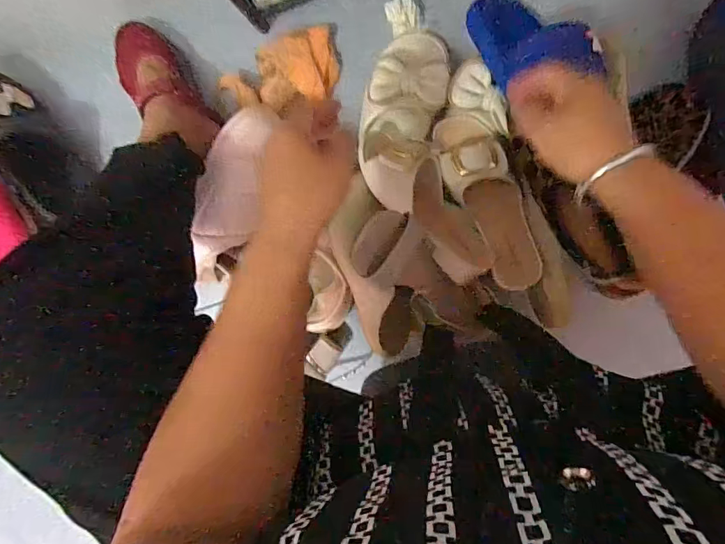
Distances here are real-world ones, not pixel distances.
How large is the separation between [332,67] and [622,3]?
405 mm

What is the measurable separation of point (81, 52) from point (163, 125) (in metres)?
0.35

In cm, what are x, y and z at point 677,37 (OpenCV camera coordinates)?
(42.3, -31.5, 58.4)

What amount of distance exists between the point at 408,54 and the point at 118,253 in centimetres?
43.3

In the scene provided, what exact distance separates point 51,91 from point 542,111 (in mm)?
732

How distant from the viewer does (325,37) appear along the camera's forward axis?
23.66 inches

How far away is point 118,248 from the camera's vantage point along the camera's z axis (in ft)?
1.68

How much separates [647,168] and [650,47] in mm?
454

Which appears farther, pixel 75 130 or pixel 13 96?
pixel 75 130

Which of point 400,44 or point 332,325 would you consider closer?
point 400,44

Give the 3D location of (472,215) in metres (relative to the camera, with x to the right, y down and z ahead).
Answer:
(0.138, -0.070, 0.551)

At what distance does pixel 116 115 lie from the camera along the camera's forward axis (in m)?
0.77

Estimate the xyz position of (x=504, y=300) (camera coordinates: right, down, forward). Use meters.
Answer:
(0.175, 0.035, 0.545)

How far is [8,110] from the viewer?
62.5 centimetres

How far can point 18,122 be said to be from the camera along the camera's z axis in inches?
25.00

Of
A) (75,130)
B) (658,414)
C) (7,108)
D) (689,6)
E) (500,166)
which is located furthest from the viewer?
(75,130)

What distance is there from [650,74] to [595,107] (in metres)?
0.41

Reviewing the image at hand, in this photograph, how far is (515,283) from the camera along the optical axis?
21.50 inches

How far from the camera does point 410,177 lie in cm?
51.3

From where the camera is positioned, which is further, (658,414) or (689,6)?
(689,6)

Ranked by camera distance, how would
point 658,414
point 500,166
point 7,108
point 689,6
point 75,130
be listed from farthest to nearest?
point 75,130 → point 7,108 → point 689,6 → point 500,166 → point 658,414

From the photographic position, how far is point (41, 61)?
0.69 m

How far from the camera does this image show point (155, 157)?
20.44 inches
